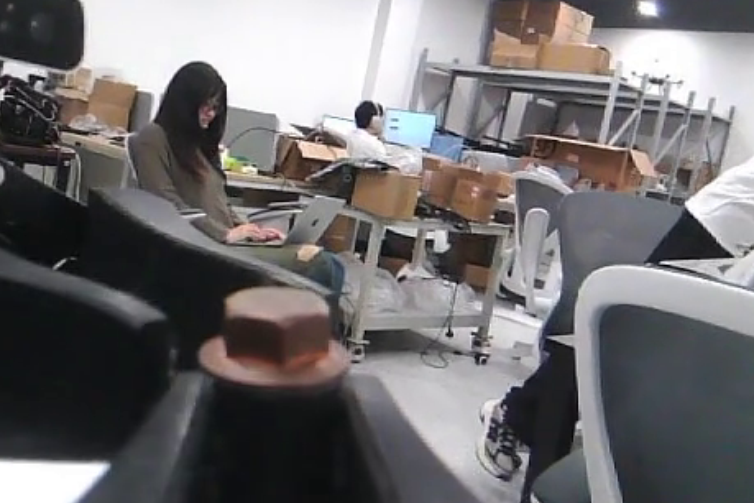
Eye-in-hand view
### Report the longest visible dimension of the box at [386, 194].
1.0 feet

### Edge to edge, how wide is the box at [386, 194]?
0.7 feet

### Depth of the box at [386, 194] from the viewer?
12.2 feet

